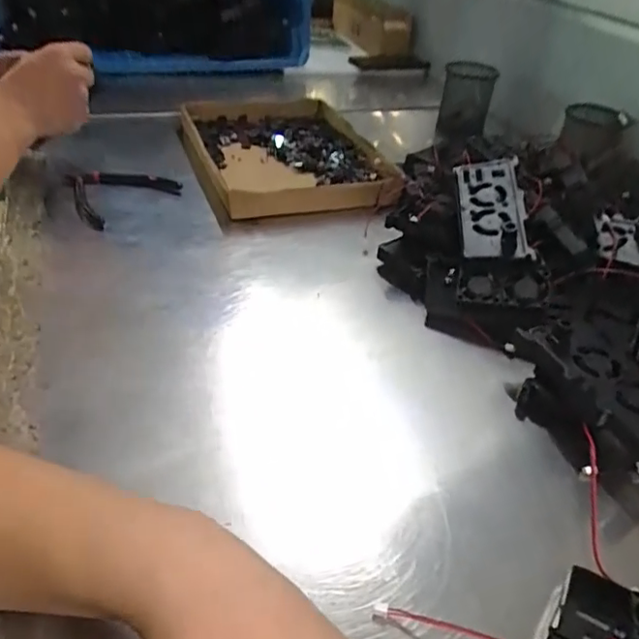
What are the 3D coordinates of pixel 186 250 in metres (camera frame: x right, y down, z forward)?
(-0.146, -0.076, 0.607)

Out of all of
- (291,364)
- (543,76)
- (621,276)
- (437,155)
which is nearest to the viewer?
(291,364)

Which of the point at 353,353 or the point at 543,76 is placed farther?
the point at 543,76

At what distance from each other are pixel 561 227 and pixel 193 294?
36.7 centimetres

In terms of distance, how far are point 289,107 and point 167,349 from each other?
496 mm

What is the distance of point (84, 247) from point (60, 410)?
240 mm

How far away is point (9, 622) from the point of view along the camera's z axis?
30.5 cm

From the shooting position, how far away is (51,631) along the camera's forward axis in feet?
0.99

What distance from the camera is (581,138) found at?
74.9 cm

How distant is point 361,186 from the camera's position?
26.57 inches

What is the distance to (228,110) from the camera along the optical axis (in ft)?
2.67

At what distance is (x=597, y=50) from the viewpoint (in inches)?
35.38

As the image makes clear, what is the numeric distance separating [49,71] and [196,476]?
46.5 centimetres

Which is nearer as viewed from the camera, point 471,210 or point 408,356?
point 408,356

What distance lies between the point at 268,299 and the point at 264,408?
0.12 meters

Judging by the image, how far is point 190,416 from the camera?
1.338ft

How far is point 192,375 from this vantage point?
439 mm

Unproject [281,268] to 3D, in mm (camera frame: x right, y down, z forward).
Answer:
(-40, -53, 572)

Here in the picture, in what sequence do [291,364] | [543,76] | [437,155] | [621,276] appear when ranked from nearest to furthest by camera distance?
[291,364], [621,276], [437,155], [543,76]

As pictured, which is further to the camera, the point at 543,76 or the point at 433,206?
the point at 543,76

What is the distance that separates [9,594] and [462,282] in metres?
0.42

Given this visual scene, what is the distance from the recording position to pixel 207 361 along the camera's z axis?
45.0 centimetres

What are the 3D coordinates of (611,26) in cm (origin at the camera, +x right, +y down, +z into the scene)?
(46.3, -46.5, 87.8)
